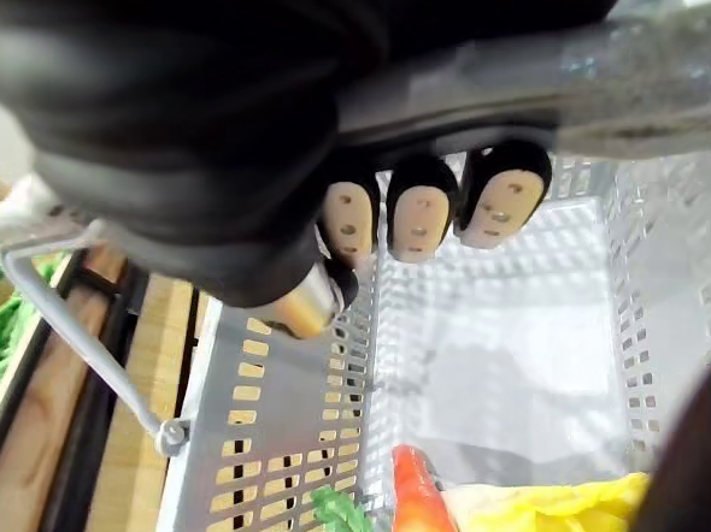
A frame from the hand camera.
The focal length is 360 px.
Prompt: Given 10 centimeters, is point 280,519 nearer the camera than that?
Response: no

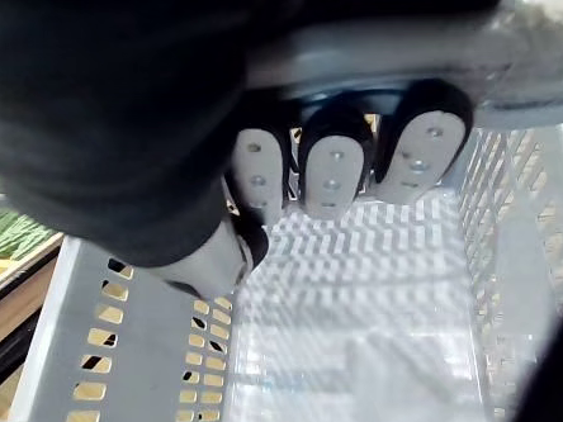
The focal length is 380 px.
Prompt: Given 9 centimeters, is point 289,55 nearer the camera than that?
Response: yes

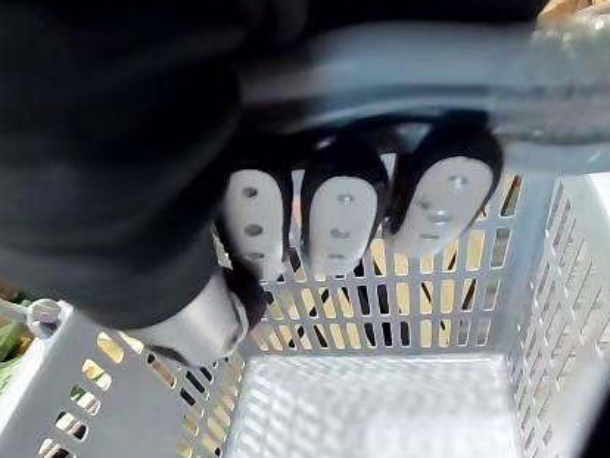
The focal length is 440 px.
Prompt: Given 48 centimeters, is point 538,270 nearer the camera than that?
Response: yes

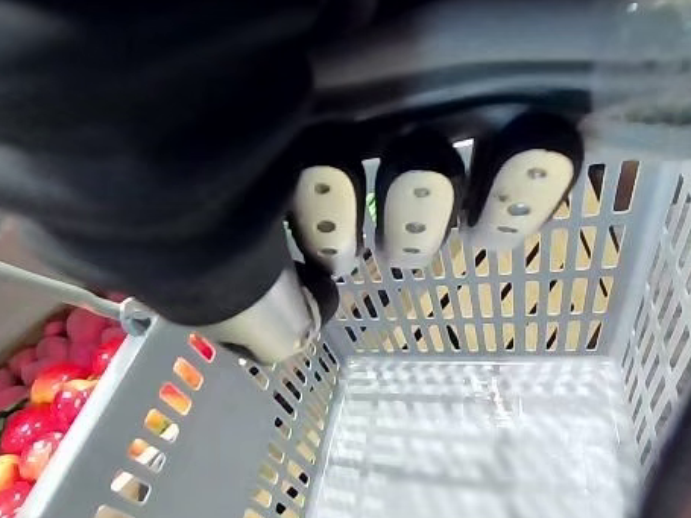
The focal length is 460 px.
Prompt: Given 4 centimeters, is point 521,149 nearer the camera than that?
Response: no

